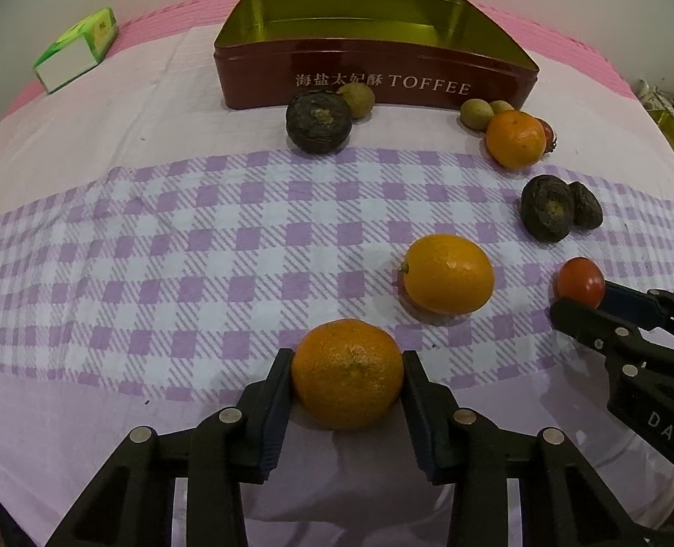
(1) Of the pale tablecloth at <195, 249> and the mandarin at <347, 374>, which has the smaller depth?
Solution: The mandarin.
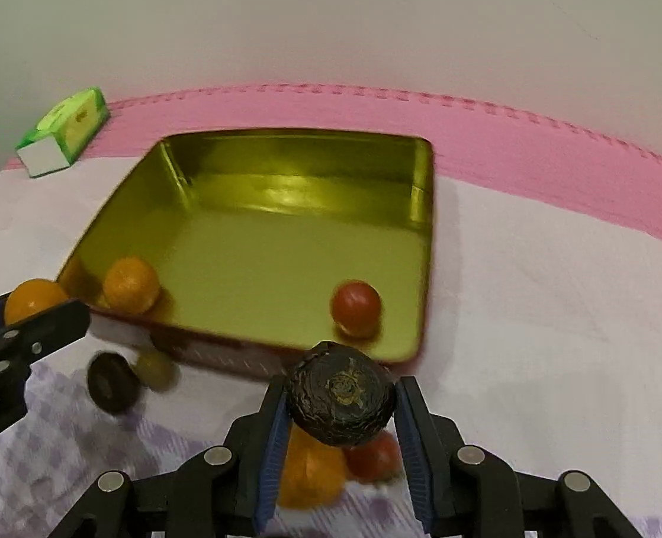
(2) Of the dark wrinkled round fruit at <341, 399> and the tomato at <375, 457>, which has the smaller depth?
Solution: The dark wrinkled round fruit.
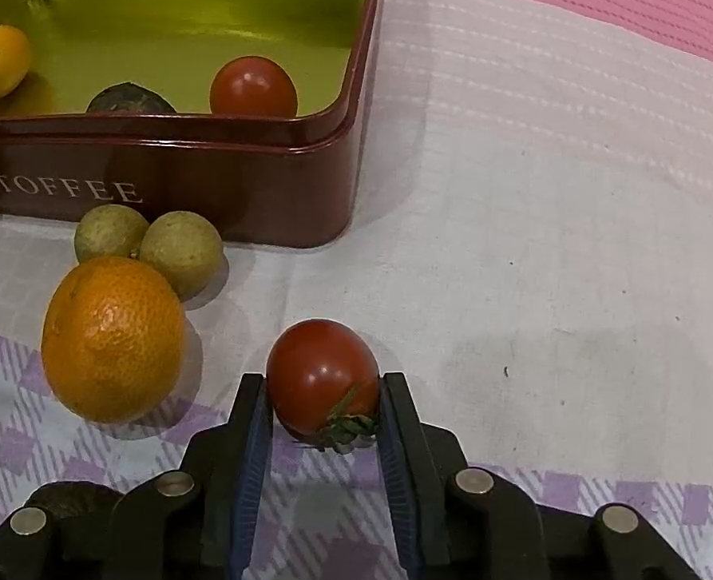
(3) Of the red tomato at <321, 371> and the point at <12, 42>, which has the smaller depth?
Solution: The red tomato at <321, 371>.
